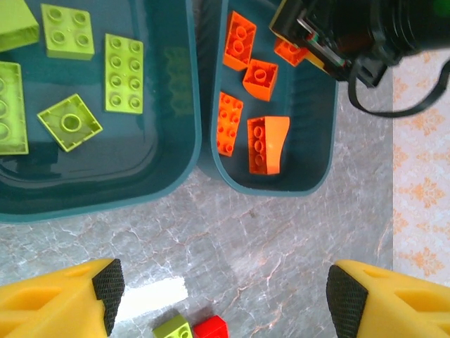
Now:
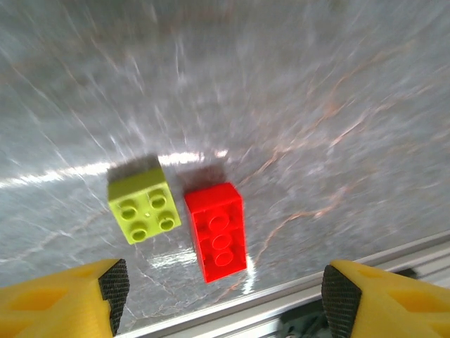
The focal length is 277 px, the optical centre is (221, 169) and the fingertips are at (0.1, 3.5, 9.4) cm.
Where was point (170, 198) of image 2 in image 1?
[189, 331]
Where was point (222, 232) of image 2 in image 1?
out of view
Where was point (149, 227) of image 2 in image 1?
out of view
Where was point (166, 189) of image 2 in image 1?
[187, 326]
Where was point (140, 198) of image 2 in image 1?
[175, 334]
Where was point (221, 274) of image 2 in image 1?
out of view
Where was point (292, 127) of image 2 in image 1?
[245, 275]
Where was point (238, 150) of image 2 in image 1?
[218, 294]
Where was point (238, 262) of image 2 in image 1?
out of view
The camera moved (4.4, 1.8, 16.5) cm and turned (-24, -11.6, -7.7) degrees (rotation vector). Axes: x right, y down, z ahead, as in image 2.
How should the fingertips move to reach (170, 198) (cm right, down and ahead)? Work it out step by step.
In image 1: (189, 331)
Lens distortion: small
With the camera's turn undone = (189, 331) rotated by (24, 11.6, 7.7) degrees = (235, 198)
Parallax in x = 235 − 170 = 65 px
Pixels from centre = 235 − 221 = 14 px
Depth = (focal length × move right − pixels from centre × move ahead) / parallax = (277 × 4.4 − 14 × 16.5) / 65 = (1218.8 − 231) / 65 = 987.8 / 65 = 15.2 cm
Right of the camera = (x − centre x) × depth / focal length = (170 − 221) × 15.2 / 277 = -2.8 cm
Down from the camera = (y − centre y) × depth / focal length = (198 − 169) × 15.2 / 277 = 1.6 cm
Offset = (right, down, depth) − fingertips = (-2.8, 1.6, 15.2) − (0.1, 3.5, 9.4) = (-2.9, -1.9, 5.8) cm
Between the fingers? no
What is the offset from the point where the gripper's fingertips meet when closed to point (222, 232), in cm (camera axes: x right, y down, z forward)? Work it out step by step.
In image 1: out of view, so can't triangulate
Depth ≈ 17.4 cm
Right of the camera = (x − centre x) × depth / focal length = (222 − 221) × 17.4 / 277 = 0.1 cm
Down from the camera = (y − centre y) × depth / focal length = (232 − 169) × 17.4 / 277 = 4.0 cm
Offset = (right, down, depth) − fingertips = (0.1, 4.0, 17.4) − (0.1, 3.5, 9.4) = (0.0, 0.5, 8.0) cm
Between the fingers? no
